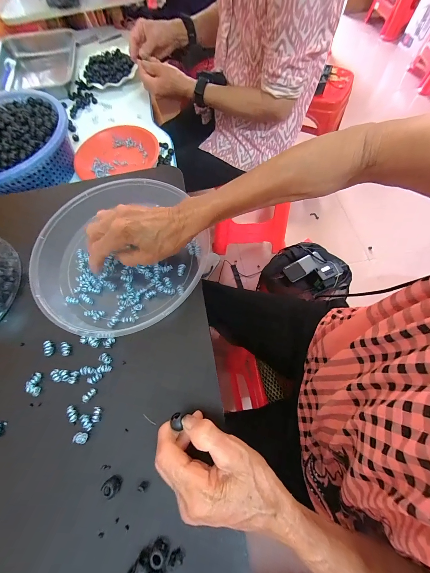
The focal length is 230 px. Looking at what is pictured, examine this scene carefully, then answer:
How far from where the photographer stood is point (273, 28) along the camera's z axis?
1.466 ft

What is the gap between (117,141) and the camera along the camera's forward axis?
0.583 meters

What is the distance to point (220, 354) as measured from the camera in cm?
94.4

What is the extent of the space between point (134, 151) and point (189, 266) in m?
0.432

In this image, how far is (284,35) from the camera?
43.9 cm

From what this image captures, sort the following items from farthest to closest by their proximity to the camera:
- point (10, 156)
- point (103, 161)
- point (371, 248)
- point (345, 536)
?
point (371, 248) > point (103, 161) > point (10, 156) > point (345, 536)

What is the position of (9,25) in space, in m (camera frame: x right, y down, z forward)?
(-0.691, -0.876, 0.788)

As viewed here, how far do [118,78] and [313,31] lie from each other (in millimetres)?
549

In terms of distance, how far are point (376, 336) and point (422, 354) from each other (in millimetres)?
53

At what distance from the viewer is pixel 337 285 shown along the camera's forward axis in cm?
74.0

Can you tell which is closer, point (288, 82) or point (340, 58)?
point (288, 82)

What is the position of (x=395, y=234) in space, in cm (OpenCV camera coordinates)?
(85.0, -24.4, 110.3)

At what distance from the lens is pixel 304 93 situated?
1.993 feet

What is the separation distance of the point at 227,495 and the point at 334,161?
1.095 feet

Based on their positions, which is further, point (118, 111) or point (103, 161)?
point (118, 111)

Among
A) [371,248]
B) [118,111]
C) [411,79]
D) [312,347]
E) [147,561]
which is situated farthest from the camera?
[411,79]

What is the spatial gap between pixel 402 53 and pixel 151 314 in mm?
2878

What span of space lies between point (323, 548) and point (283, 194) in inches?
13.72

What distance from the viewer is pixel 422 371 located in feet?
0.631

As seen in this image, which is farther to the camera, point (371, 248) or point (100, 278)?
point (371, 248)

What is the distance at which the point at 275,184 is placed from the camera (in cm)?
27.3

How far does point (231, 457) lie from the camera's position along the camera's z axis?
195 mm

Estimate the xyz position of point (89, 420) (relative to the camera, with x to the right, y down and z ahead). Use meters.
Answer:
(-0.139, 0.148, 0.260)
